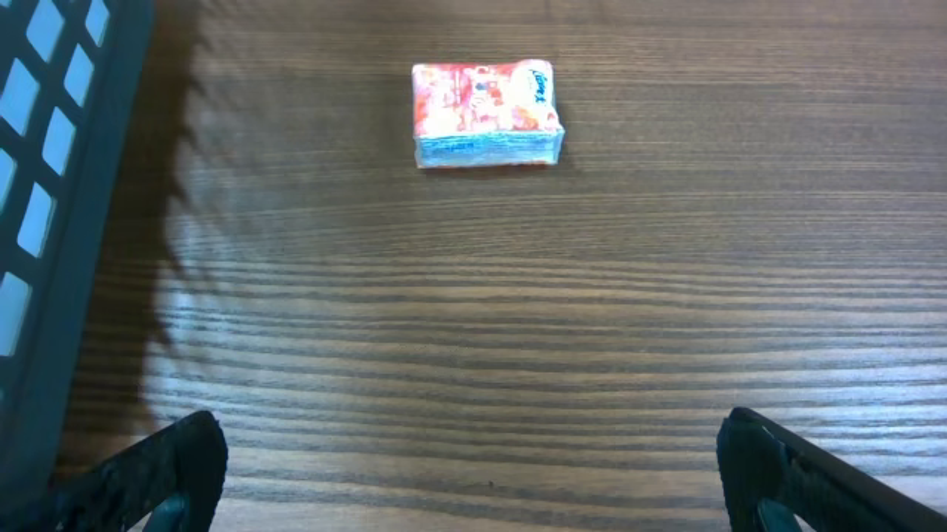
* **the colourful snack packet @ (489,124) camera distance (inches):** 9.2
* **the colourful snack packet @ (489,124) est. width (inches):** 2.7
